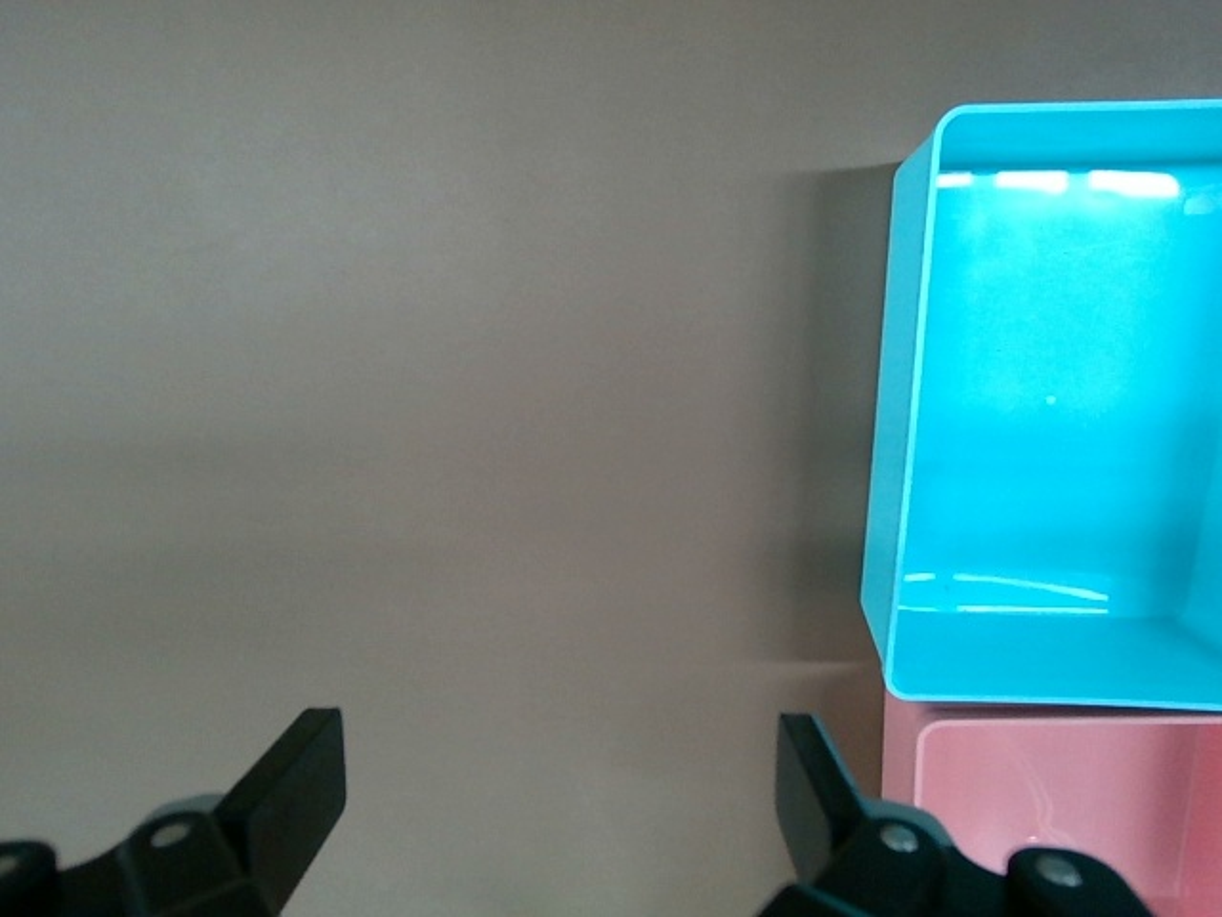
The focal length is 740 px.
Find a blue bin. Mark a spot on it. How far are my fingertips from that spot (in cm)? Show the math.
Where the fingertips would meet: pixel (567, 730), depth ≈ 16.4 cm
Blue bin: pixel (1045, 524), depth ≈ 49.6 cm
Forward = object depth - fingertip depth = 49.6 - 16.4 = 33.2 cm
Right of the fingertips ≈ 30.1 cm
Down from the fingertips ≈ -1.7 cm
Straight-line distance = √(forward² + right² + down²) = √(33.2² + 30.1² + (-1.7)²) = 44.8 cm
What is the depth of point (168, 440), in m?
0.520
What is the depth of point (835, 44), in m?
0.433
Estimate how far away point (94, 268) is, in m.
0.494
